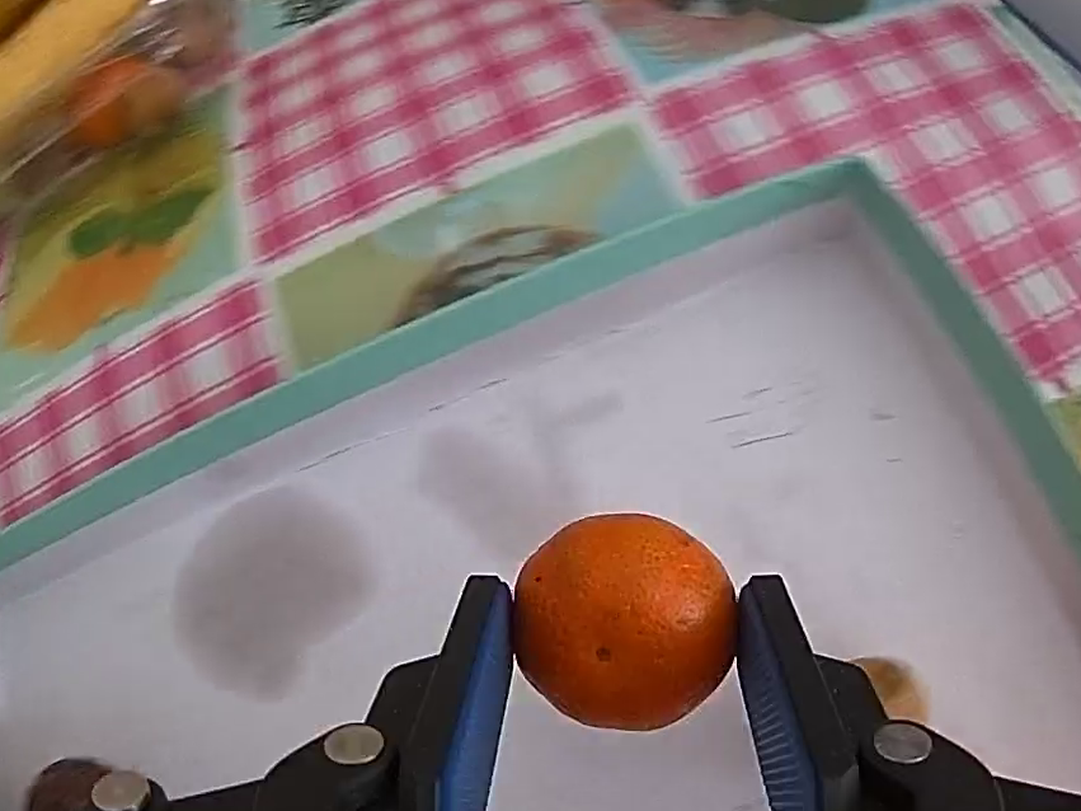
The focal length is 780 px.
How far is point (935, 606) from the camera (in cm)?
15.8
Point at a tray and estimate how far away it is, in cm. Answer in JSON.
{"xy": [771, 370], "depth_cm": 18.6}
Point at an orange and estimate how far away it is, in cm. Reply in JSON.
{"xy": [623, 605], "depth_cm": 11.1}
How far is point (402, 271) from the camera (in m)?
0.206
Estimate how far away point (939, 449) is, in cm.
17.3
